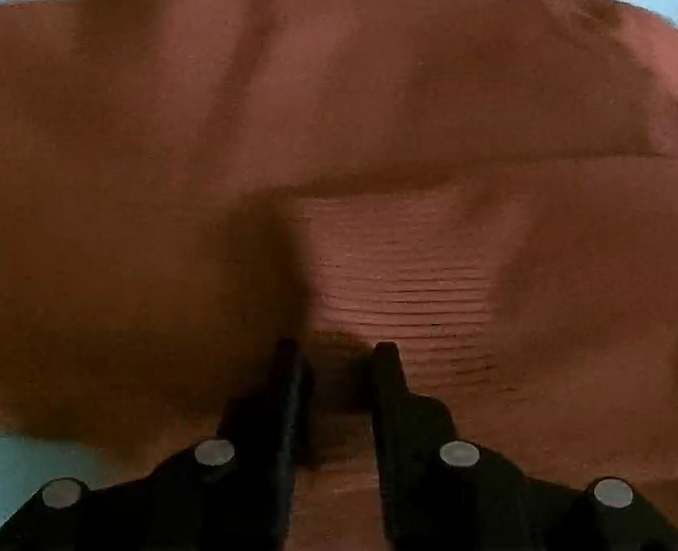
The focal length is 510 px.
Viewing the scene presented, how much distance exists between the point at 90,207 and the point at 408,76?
0.417ft

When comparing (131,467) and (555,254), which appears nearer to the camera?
(131,467)

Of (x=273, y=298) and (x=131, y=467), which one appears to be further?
(x=273, y=298)

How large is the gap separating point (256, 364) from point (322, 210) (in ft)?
0.159

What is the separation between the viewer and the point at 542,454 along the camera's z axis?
132mm

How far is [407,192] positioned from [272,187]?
0.043 meters

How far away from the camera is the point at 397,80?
18.6 centimetres

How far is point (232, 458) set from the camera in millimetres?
82

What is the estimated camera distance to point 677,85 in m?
0.224

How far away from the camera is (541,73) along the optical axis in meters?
0.201

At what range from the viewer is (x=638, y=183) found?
0.604 feet

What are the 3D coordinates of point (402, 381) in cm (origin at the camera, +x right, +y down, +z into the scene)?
(1.4, 2.3, 10.8)

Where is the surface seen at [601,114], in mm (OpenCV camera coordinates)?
(119, -70, 198)

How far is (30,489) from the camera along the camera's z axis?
4.37 inches

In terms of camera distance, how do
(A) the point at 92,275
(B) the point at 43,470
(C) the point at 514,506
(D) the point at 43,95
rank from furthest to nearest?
(D) the point at 43,95, (A) the point at 92,275, (B) the point at 43,470, (C) the point at 514,506

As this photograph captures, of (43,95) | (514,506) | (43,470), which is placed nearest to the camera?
(514,506)

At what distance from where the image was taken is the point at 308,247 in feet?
0.464

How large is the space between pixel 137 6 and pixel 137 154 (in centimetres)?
6.5

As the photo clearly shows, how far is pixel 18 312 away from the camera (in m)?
0.126

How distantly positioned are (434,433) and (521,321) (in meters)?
0.069

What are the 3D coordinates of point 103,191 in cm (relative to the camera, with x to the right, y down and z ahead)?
(-7.4, -2.5, 14.6)

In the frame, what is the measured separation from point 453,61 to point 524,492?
0.176 metres

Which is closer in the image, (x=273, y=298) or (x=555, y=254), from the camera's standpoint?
(x=273, y=298)
